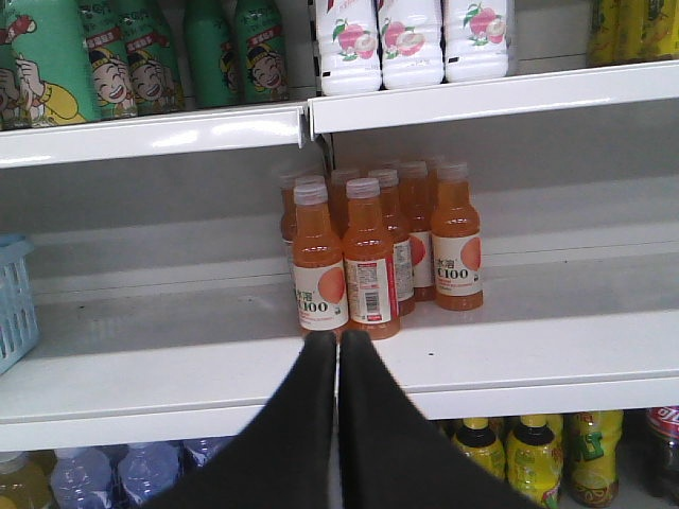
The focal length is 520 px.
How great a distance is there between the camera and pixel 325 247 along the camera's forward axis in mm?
624

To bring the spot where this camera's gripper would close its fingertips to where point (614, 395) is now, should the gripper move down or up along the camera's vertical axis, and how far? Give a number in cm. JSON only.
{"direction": "down", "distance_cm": 12.6}

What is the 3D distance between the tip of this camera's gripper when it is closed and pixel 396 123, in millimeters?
362

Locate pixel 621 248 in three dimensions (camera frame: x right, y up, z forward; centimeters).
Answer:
(45.4, -1.6, 84.4)

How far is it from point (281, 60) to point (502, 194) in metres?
0.397

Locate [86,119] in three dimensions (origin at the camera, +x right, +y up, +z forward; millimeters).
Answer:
(-245, 118, 519)

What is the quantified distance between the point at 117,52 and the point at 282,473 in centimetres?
61.5

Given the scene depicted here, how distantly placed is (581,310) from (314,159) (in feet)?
1.447

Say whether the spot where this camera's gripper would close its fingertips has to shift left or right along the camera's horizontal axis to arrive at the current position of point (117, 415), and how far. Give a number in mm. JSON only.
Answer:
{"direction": "left", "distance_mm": 232}

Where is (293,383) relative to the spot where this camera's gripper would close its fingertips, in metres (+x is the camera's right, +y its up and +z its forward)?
(-0.008, 0.005, -0.030)

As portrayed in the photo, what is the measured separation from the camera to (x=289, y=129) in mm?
464

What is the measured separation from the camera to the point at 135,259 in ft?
2.894

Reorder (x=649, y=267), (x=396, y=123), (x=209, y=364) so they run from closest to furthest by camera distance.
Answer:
(x=396, y=123)
(x=209, y=364)
(x=649, y=267)

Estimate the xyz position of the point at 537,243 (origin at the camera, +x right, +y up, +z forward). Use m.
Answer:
(0.324, -0.007, 0.850)

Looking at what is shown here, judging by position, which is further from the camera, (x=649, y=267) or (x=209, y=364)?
(x=649, y=267)

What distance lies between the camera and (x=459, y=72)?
53.2 cm

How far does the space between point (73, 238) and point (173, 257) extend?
0.546 ft

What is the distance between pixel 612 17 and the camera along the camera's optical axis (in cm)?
68.6

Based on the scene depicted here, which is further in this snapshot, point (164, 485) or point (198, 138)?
point (164, 485)

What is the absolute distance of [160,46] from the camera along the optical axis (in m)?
0.682

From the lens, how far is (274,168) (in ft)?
2.747

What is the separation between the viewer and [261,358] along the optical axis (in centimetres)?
64.1

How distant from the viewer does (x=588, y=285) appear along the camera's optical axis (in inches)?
29.54

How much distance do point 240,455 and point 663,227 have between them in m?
0.933

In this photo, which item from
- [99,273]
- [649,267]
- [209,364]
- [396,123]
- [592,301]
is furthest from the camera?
[99,273]

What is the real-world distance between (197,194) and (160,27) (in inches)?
10.35

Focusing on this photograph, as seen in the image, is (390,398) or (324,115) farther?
(324,115)
